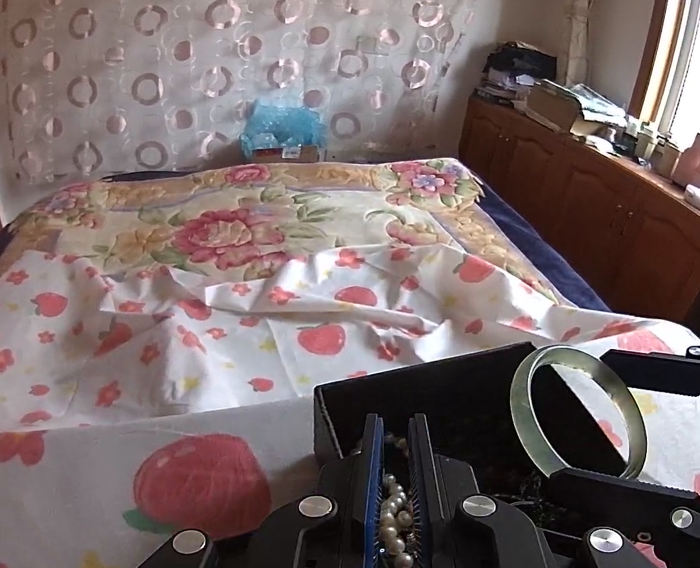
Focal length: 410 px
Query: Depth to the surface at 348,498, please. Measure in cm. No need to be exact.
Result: 8 centimeters
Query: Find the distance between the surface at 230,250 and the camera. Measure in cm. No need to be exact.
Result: 89 centimeters
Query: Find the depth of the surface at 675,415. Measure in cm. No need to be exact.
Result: 24 centimeters
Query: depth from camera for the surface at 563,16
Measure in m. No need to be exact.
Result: 1.56 meters
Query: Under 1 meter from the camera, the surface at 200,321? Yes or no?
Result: yes
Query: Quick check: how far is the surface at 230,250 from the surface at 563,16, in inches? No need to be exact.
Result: 78 inches
